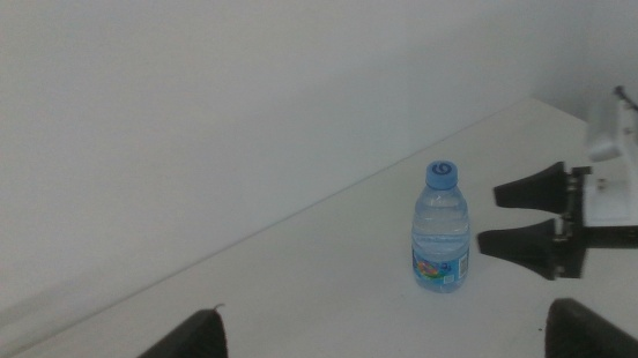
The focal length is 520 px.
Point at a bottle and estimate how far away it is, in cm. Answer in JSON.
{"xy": [440, 241], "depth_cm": 53.5}
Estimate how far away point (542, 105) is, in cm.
88.3
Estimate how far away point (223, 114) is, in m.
0.591
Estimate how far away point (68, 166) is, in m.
0.523
